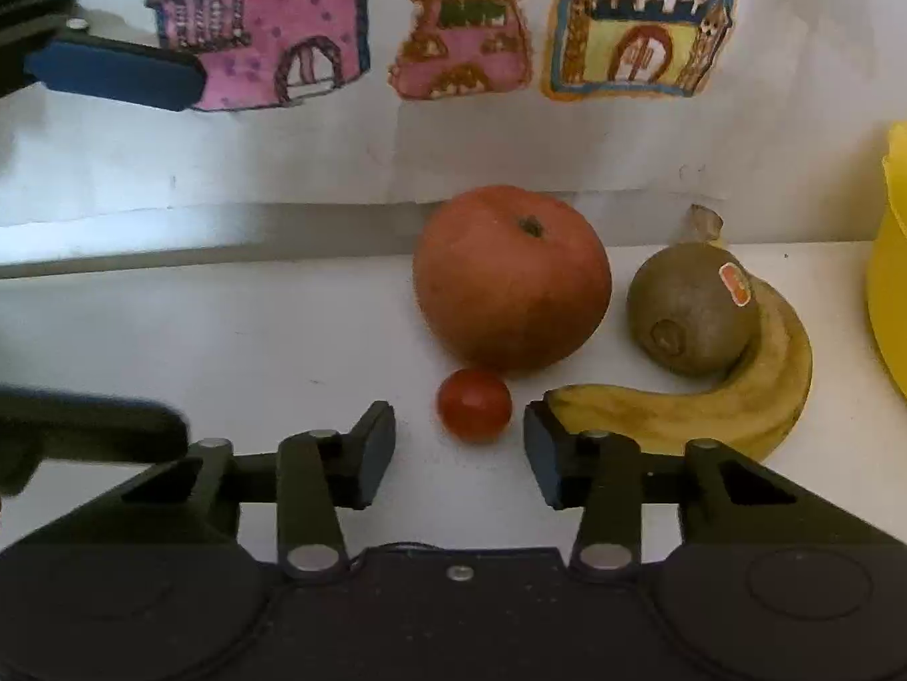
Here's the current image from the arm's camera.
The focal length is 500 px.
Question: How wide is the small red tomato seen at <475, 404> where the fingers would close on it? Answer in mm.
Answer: 25 millimetres.

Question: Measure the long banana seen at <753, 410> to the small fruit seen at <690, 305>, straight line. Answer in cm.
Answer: 4.7 centimetres.

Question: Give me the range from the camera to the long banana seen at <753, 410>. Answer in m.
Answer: 0.155 metres.

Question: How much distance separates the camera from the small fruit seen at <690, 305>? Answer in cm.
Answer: 17.6 centimetres.

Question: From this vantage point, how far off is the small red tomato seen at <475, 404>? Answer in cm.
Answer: 15.8 centimetres.

